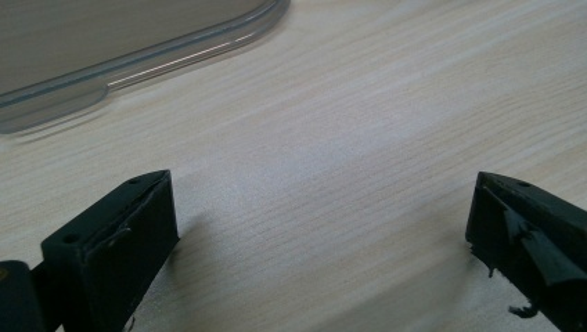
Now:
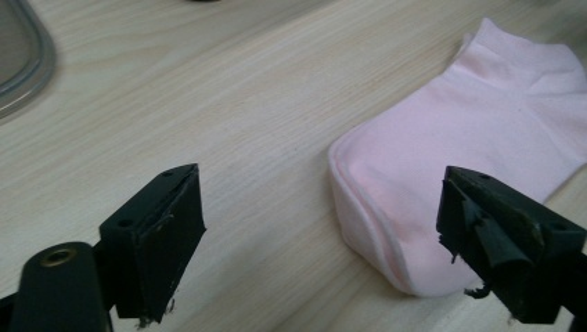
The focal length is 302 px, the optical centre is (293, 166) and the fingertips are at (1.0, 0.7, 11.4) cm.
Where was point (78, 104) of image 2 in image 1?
[313, 42]
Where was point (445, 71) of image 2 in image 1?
out of view
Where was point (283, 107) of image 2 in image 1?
[552, 74]
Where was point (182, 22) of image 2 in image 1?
out of view
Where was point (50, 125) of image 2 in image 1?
[288, 59]
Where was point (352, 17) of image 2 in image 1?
out of view
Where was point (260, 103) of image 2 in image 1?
[522, 66]
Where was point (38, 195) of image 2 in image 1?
[285, 128]
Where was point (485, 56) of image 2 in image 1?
out of view
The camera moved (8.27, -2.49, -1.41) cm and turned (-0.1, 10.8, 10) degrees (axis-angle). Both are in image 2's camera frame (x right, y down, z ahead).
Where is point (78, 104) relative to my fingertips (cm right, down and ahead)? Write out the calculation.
Same point in image 1: (313, 42)
Lens distortion: small
Corrected for the turn = (313, 42) rotated by (0.1, -10.8, -10) degrees = (234, 43)
Disparity in x = 234 - 78 = 156 px
Pixels from centre = 234 - 293 = -59 px
Depth = (focal length × move right - pixels from centre × move ahead) / disparity = (302 × 8.27 - (-59) × (-1.41)) / 156 = (2497.54 - 83.19) / 156 = 2414.35 / 156 = 15.5 cm
Right of the camera ≈ -11.2 cm
Down from the camera ≈ -3.2 cm
Offset = (right, down, depth) - fingertips = (-11.2, -3.2, 15.5) - (1.0, 0.7, 11.4) = (-12.2, -3.9, 4.1) cm
Between the fingers? no
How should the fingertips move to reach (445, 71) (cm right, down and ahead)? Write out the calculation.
Same point in image 1: out of view, so can't triangulate
Depth by eye ≈ 18.1 cm
Right of the camera = (x - centre x) × depth / focal length = (445 - 293) × 18.1 / 302 = 9.1 cm
Down from the camera = (y - centre y) × depth / focal length = (71 - 166) × 18.1 / 302 = -5.7 cm
Offset = (right, down, depth) - fingertips = (9.1, -5.7, 18.1) - (1.0, 0.7, 11.4) = (8.1, -6.4, 6.7) cm
Between the fingers? no
